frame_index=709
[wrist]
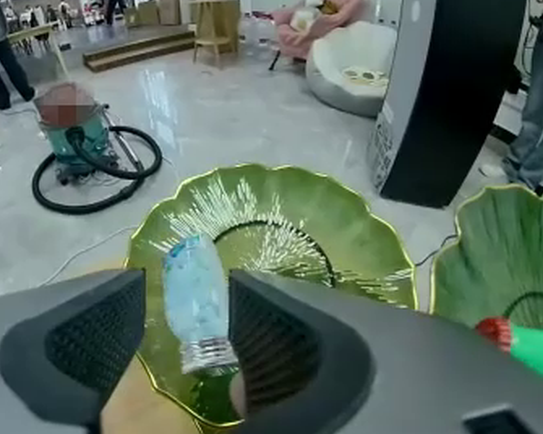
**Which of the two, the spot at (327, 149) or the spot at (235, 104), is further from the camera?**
The spot at (235, 104).

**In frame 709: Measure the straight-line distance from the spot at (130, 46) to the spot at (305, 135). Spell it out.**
Two hundred eighty centimetres.

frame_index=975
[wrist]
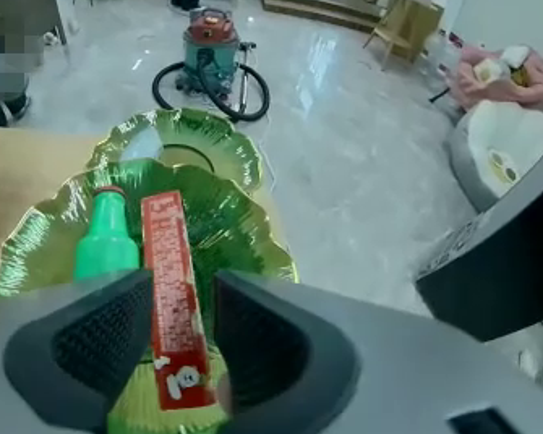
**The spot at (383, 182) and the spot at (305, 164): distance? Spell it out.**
Forty-three centimetres.

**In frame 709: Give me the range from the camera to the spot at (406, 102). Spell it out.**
Ninety-one centimetres.

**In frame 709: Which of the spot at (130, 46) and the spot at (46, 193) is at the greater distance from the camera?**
The spot at (130, 46).

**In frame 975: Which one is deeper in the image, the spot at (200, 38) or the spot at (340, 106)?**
The spot at (340, 106).

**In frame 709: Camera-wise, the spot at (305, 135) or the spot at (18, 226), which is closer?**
The spot at (18, 226).

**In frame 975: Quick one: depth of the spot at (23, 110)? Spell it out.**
Eighty-three centimetres.

